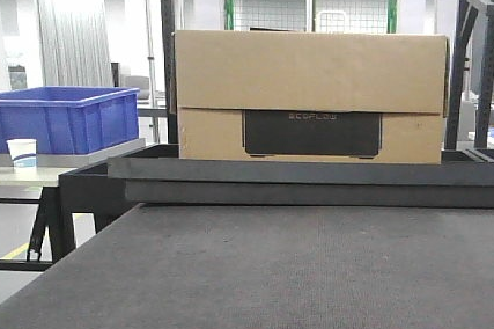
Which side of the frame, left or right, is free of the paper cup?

right

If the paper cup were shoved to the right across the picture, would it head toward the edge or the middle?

the middle

